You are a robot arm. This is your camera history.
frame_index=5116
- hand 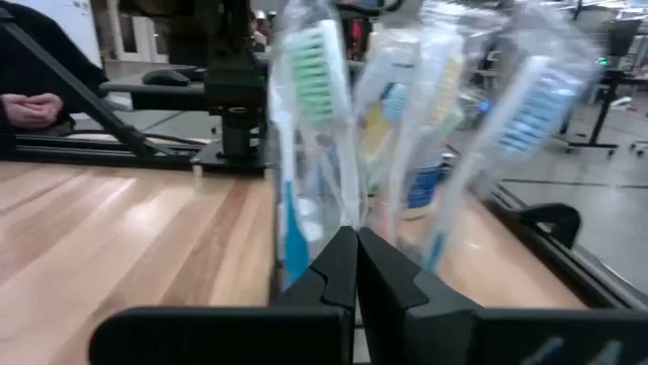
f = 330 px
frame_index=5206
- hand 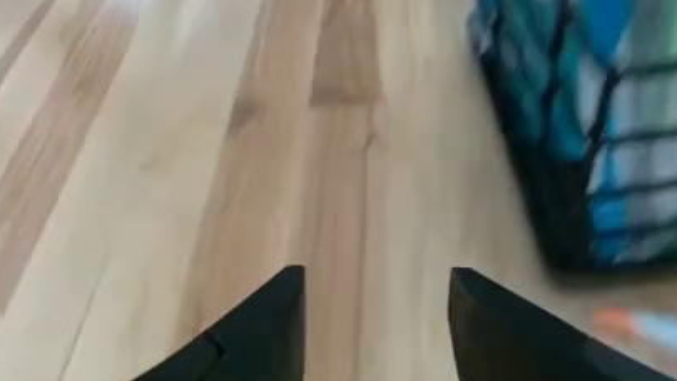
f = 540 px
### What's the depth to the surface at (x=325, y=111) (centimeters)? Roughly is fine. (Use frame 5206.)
About 28 centimetres

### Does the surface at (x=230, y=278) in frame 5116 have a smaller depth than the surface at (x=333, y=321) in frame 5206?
No

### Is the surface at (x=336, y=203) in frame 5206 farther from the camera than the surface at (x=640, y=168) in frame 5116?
No

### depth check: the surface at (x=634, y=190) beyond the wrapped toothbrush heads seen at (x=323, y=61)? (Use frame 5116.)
Yes

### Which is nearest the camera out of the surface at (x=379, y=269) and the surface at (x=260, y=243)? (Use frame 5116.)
The surface at (x=379, y=269)

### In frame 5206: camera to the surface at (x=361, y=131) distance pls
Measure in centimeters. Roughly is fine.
About 27 centimetres

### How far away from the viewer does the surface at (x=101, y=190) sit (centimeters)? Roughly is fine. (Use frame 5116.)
About 43 centimetres

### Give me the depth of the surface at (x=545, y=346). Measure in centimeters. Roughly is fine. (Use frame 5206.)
About 7 centimetres

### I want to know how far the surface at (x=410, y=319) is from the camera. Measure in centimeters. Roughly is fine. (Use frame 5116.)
About 6 centimetres

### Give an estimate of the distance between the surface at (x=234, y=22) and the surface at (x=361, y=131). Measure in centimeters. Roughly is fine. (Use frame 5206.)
About 14 centimetres

